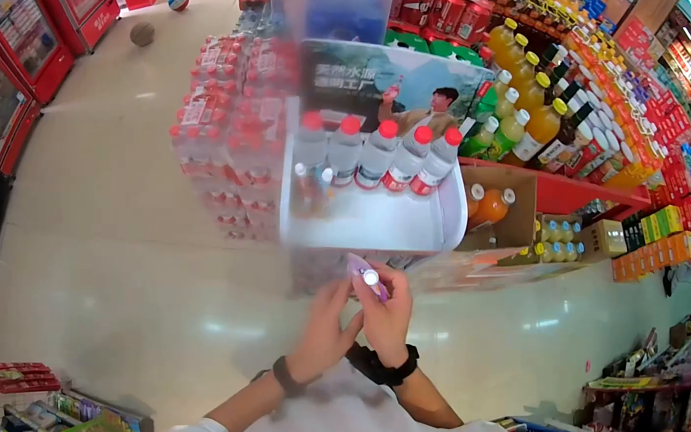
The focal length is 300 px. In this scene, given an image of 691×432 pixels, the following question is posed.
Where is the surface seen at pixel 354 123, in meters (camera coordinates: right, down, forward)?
(0.016, -0.156, 0.495)

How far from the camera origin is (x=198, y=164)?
82.5cm

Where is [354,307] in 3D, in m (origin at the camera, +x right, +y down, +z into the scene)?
(0.014, 0.130, 0.421)

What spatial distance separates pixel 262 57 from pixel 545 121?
33.33 inches

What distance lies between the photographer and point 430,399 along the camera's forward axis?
368 mm

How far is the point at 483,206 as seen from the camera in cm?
73.9

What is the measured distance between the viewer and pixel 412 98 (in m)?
0.488

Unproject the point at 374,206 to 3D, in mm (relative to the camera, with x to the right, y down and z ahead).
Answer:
(67, -23, 701)

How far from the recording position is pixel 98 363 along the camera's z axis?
1.165 meters

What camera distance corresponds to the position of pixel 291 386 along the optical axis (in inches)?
15.16

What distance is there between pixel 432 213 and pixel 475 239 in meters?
0.292

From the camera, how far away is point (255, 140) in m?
0.712

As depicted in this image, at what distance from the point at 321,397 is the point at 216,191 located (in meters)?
0.857

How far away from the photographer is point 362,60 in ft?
1.352

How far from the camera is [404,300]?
0.409 meters
